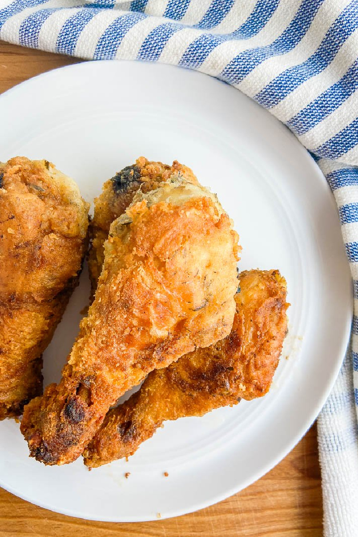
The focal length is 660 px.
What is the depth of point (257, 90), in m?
0.338
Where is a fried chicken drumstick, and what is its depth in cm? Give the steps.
Pixel: (141, 311)
Endpoints: (42, 459), (216, 199)
Apparent size = √((216 - 42)² + (459 - 199)²) = 313 px
Physical size ≈ 13.2 cm
Distance = focal length · physical size / apparent size = 660 · 13.2 / 313 = 27.8 cm
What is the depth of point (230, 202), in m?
0.356
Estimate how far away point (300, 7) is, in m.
0.334
